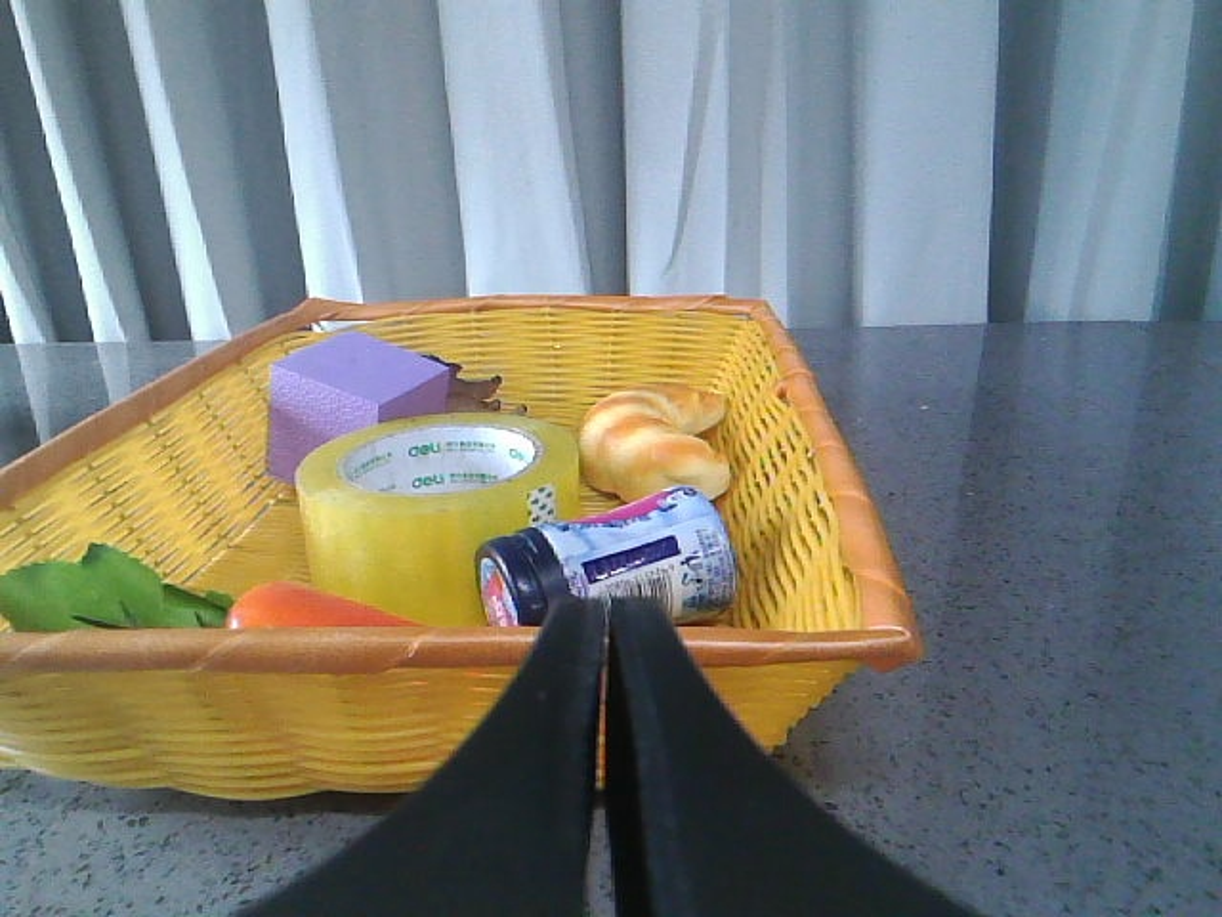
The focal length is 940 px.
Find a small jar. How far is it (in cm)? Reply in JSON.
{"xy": [659, 549], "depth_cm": 32.3}
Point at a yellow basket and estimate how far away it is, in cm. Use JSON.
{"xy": [235, 715], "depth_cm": 23.8}
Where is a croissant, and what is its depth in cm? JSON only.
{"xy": [638, 440], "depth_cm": 42.8}
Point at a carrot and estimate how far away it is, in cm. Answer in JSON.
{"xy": [277, 602], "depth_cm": 28.5}
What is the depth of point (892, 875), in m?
0.06
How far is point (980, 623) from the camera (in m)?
0.35
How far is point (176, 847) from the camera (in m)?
0.27
